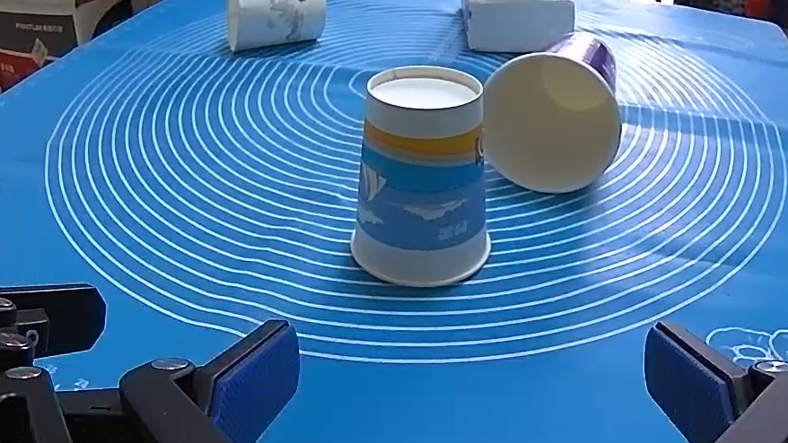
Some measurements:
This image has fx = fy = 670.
(1) To check whether a tray fits between them, you run a ruler from the white patterned cup at (275, 11) toward the blue sailboat-printed paper cup at (421, 190). Which way in the picture does it point, left or right? Format: JSON
Solution: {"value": "right"}
(2) Sweeping the blue sailboat-printed paper cup at (421, 190) closer to the white patterned cup at (275, 11): fingers go on which side of the blue sailboat-printed paper cup at (421, 190), right or left, in the camera view? Format: JSON
Solution: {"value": "right"}
(3) Looking at a transparency of this image from the side where it reads correctly, is the tissue box at (515, 6) to the left or right? Format: JSON
Solution: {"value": "right"}
(4) If the camera fired its flash, would the white patterned cup at (275, 11) catch more of that light than the blue sailboat-printed paper cup at (421, 190)? Format: JSON
Solution: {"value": "no"}
